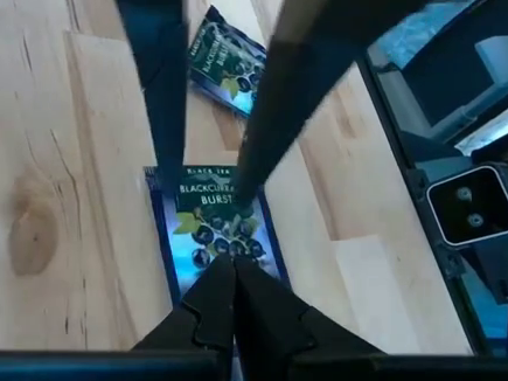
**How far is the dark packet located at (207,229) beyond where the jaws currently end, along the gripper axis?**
~6.3 cm

